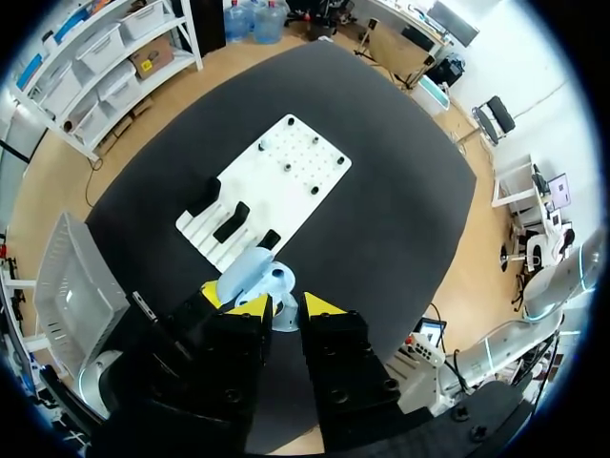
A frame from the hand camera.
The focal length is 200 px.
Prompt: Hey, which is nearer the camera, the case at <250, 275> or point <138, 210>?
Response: the case at <250, 275>

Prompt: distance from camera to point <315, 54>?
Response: 0.417 meters

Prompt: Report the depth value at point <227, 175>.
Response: 0.320 meters

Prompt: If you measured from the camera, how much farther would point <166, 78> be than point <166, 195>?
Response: 0.698 meters

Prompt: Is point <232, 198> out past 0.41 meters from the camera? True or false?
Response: false

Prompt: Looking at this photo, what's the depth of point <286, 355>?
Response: 0.288 meters

